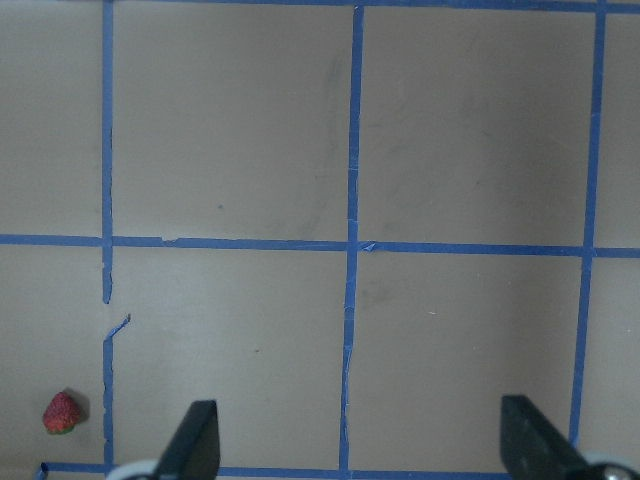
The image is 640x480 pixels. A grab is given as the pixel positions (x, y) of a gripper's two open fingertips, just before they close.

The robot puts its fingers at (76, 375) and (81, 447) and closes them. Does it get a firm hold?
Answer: No

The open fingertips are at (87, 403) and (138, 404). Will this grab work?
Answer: No

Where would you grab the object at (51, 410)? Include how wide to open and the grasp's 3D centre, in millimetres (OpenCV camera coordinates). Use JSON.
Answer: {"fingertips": [[47, 390], [84, 433]], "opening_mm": 58, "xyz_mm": [-259, 173, 468]}

